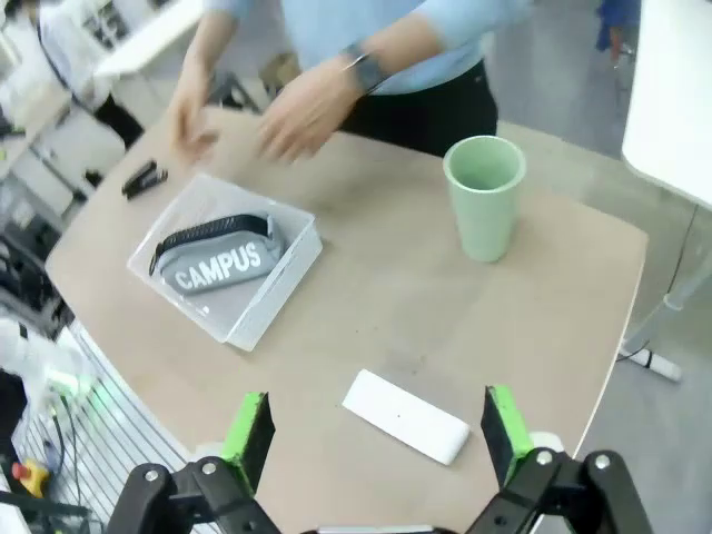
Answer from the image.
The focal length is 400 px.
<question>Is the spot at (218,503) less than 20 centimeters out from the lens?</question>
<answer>Yes</answer>
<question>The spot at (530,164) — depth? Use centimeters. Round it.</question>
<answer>165 centimeters</answer>
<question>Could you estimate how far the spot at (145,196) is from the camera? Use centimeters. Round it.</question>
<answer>83 centimeters</answer>
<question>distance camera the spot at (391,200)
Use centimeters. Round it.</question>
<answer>62 centimeters</answer>
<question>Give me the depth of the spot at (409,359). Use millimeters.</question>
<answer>490 millimeters</answer>
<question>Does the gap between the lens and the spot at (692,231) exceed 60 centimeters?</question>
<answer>Yes</answer>
